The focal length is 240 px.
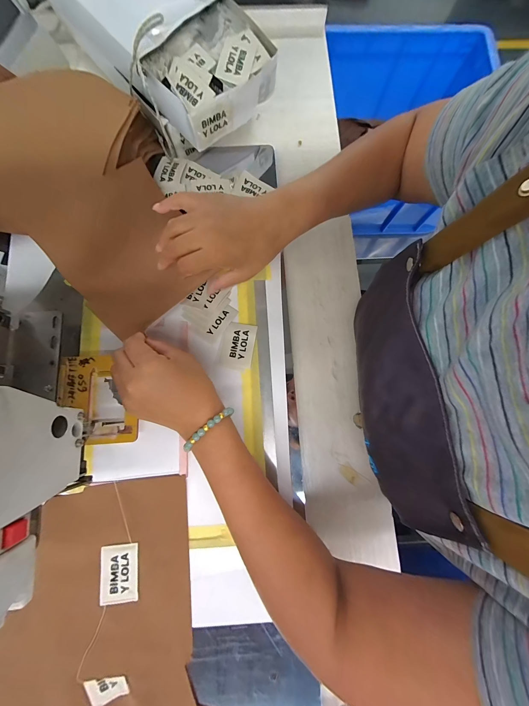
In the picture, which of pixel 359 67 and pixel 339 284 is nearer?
pixel 339 284

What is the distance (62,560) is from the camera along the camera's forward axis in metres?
0.278

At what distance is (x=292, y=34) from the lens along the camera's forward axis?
0.464m

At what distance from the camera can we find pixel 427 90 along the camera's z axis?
1.974 ft

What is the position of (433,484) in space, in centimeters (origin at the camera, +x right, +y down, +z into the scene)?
(13.3, 10.3, 19.3)

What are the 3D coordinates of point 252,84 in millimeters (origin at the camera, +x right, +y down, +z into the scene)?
(-16, -355, 323)

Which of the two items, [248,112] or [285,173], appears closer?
[248,112]

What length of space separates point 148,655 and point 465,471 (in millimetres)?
376

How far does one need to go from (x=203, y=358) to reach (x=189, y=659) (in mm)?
332

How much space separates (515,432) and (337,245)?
309 mm

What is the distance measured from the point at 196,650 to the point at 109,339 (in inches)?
14.71

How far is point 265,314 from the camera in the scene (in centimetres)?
34.0

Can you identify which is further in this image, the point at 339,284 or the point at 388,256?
the point at 388,256

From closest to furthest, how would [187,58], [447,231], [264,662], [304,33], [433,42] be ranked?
[447,231], [264,662], [187,58], [304,33], [433,42]

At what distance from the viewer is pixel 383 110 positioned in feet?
2.113

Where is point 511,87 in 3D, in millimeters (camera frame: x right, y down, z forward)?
(182, -196, 180)

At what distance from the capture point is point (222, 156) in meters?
0.401

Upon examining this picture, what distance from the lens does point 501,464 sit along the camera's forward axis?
6.54 inches

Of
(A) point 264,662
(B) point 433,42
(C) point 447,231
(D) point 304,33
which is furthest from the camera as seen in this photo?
(B) point 433,42

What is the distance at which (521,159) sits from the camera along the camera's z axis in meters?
0.162

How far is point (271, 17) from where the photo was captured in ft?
1.455

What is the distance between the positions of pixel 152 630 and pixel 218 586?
7.7 centimetres

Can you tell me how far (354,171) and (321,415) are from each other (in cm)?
30.1
